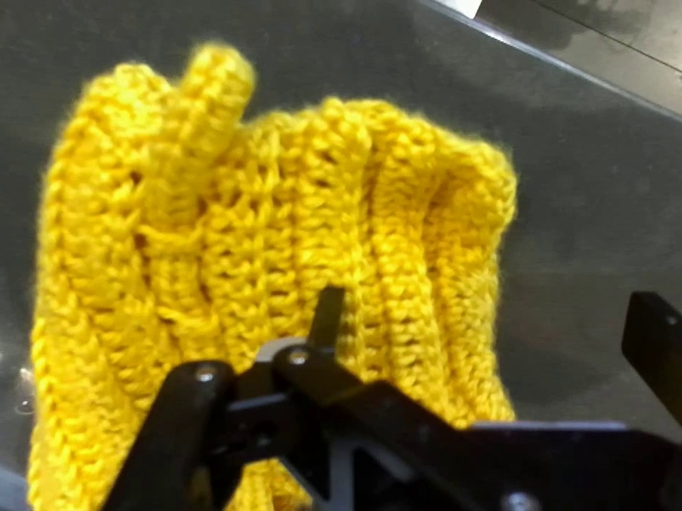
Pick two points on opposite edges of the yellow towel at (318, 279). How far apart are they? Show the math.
Real span ≈ 13.9 cm
Edge pixels: (37, 277), (496, 281)
Span in pixels = √((496 − 37)² + (281 − 277)²) = 459 px
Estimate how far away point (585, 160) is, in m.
0.18
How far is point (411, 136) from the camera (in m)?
0.14
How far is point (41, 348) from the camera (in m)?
0.15
